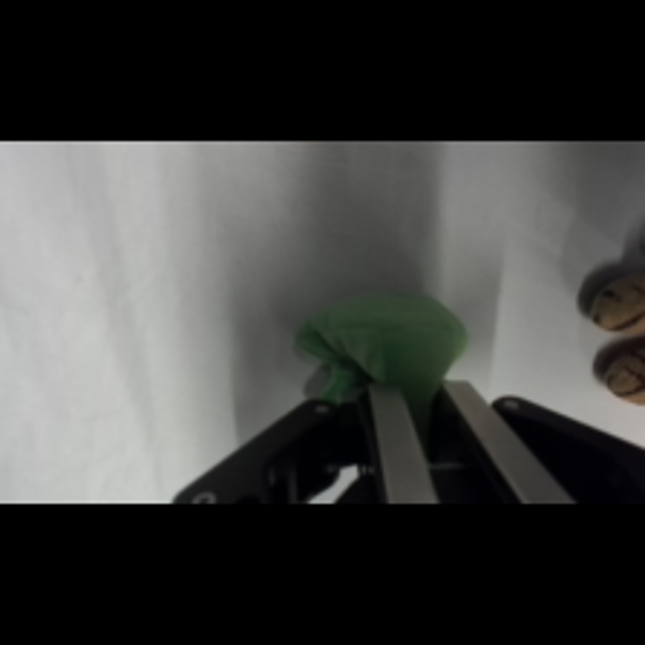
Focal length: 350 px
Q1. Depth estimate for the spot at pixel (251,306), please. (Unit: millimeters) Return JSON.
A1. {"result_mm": 172}

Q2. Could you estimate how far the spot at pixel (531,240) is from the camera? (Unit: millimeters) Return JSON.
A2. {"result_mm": 164}

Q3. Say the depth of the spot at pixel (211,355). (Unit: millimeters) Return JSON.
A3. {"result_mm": 179}

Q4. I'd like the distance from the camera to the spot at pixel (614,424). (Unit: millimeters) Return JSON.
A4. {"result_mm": 192}

